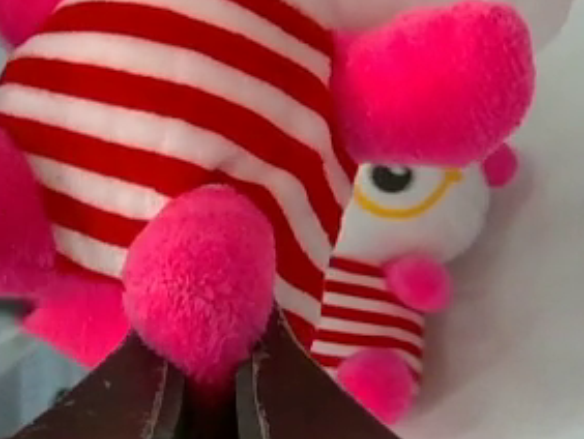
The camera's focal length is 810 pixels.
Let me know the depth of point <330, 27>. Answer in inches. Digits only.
6.2
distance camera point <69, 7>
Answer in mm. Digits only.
153
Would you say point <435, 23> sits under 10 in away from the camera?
Yep.
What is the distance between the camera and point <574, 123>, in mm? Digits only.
466
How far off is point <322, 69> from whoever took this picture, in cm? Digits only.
15.5
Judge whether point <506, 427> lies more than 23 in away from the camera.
Nope.
